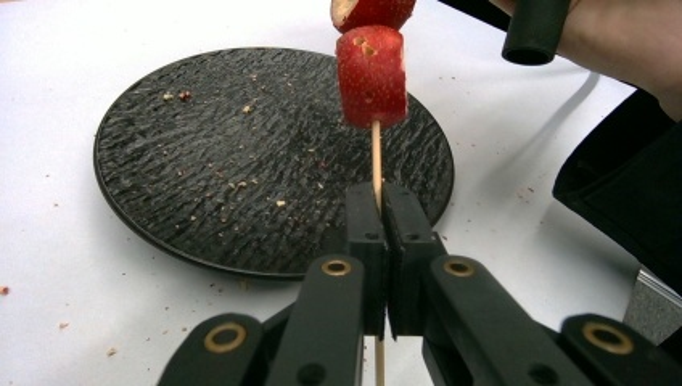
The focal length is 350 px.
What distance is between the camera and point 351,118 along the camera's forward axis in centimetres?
10.5

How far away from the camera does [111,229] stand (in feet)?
0.573

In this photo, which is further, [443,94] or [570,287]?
[443,94]

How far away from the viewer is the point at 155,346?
0.465 feet

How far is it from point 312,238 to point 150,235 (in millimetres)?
72

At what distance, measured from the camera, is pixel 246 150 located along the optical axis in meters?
0.216

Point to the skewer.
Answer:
(375, 158)

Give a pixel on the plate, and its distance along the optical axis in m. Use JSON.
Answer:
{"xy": [201, 161], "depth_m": 0.201}

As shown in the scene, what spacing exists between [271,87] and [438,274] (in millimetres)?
227

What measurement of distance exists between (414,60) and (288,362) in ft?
1.197

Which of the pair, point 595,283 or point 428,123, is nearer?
point 595,283

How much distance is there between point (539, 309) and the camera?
183 mm

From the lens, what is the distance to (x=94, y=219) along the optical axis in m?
0.177

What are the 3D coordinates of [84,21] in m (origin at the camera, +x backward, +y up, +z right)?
(-0.306, 0.152, -0.227)

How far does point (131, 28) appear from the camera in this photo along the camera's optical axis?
0.312 metres

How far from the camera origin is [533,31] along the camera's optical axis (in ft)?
0.520

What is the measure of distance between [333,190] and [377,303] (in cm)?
12.8

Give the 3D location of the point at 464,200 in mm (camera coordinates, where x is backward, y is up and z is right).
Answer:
(-231, -5, 81)

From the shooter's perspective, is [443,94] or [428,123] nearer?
[428,123]
